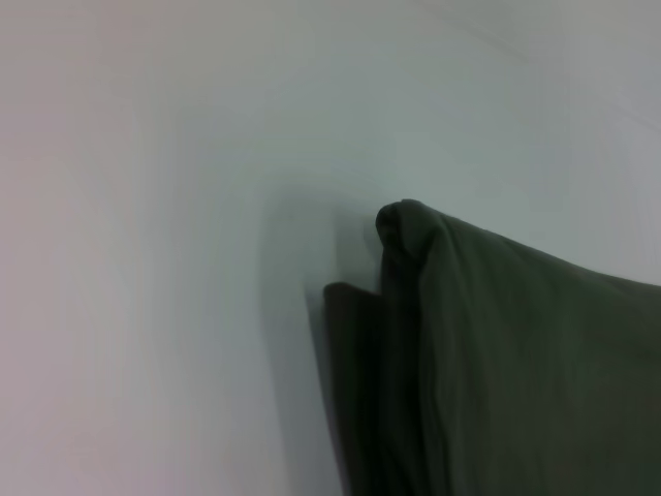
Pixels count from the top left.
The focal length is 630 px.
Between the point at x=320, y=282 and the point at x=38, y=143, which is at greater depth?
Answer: point at x=320, y=282
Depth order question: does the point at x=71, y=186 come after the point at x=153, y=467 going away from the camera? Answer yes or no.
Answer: yes
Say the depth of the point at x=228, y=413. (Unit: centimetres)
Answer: 19.3
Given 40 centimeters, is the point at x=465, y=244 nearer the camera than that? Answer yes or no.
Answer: yes
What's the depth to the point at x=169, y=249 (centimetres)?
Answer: 20.8
